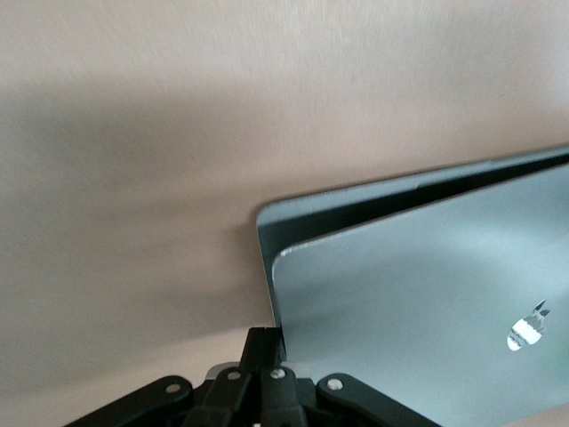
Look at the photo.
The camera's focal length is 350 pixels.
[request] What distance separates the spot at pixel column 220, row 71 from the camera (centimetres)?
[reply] About 14.3 centimetres
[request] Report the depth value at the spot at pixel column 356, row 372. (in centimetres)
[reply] About 18.7 centimetres
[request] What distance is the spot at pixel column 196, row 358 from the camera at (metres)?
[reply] About 0.198 metres
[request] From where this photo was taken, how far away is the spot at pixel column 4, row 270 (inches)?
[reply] About 6.2 inches
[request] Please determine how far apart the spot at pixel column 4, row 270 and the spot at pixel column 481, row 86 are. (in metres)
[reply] About 0.243 metres
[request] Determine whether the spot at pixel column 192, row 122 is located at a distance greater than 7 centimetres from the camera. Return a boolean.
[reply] True
